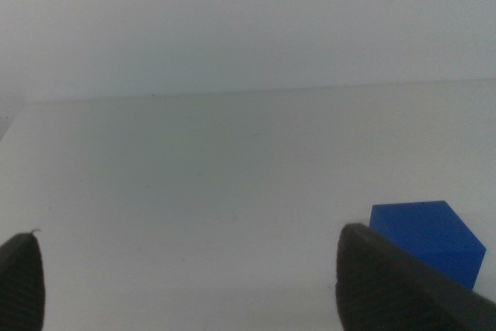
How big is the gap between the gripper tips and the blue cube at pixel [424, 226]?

~0.237 meters

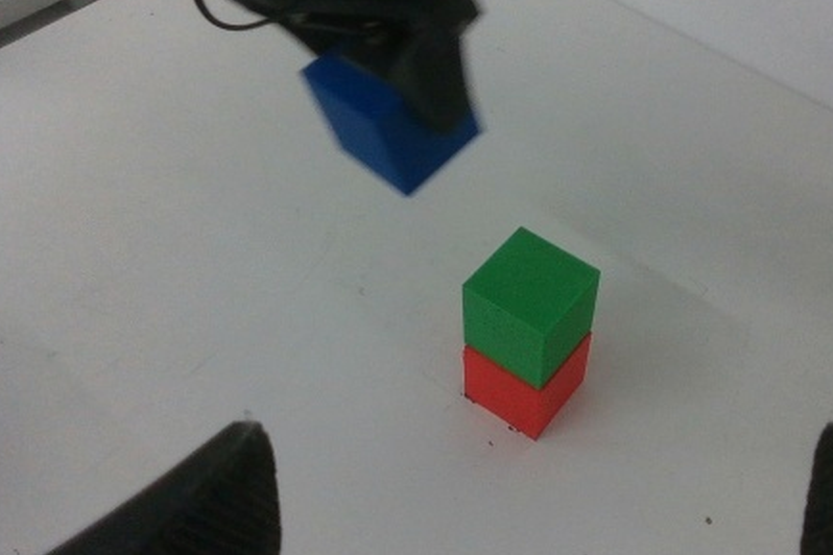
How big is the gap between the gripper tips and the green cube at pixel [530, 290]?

~0.296 meters

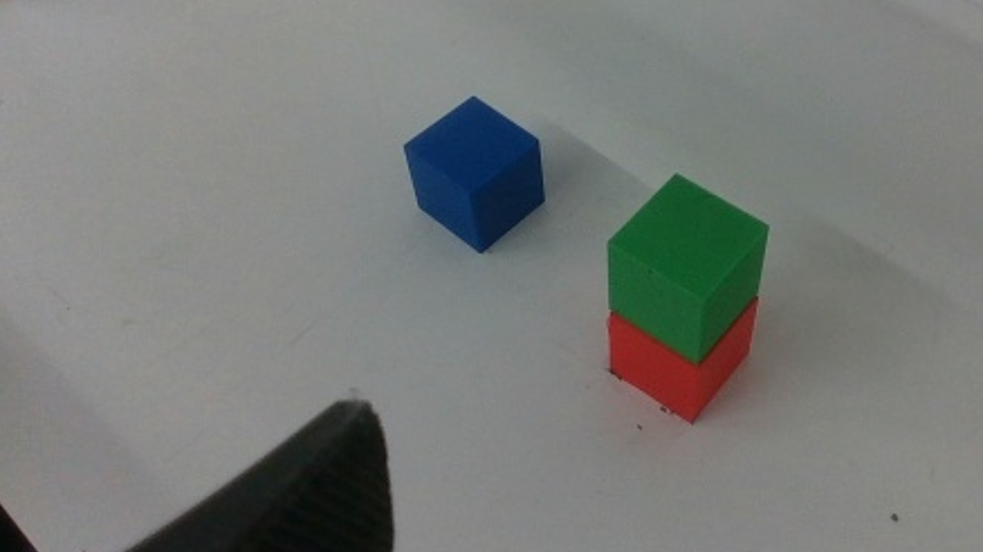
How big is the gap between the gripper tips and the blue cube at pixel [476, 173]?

~0.397 meters

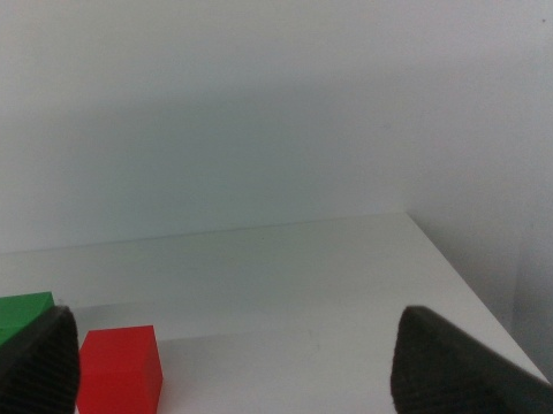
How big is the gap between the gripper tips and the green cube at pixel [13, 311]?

~0.359 meters

